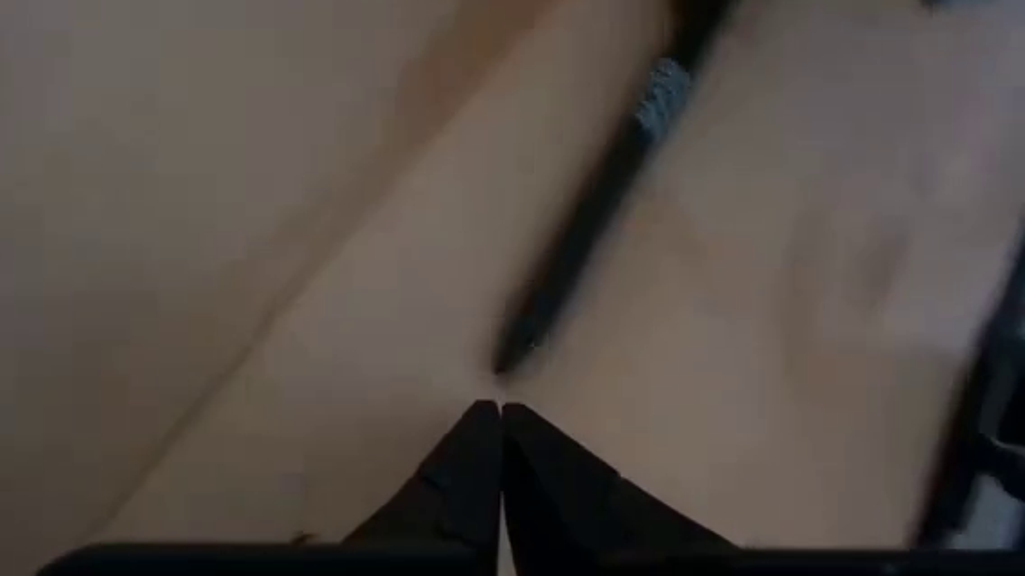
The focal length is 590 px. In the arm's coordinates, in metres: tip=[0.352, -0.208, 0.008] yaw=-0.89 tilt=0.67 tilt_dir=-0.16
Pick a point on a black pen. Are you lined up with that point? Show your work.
Black pen: pixel (650, 120)
Spot straight below the gripper: (469, 428)
Gap right in the image ≈ 0.044 m
Gap up in the image ≈ 0.071 m
Image right, in the arm's axes = (cos(yaw), sin(yaw)) = (cos(-0.89), sin(-0.89)) = (0.629, -0.777)
Image up, in the arm's axes = (-sin(yaw), cos(yaw)) = (0.777, 0.629)
Move = gap right · image right + gap up · image up = 0.044 · (0.629, -0.777) + 0.071 · (0.777, 0.629) = (0.083, 0.010) m
Target = tip + move = (0.352, -0.208) + (0.083, 0.010) = (0.435, -0.198) m
Length of the move = √(0.083² + 0.010²) = 0.084 m
Lined up (within 0.02 m)? 0.084 ≥ 0.02, so no
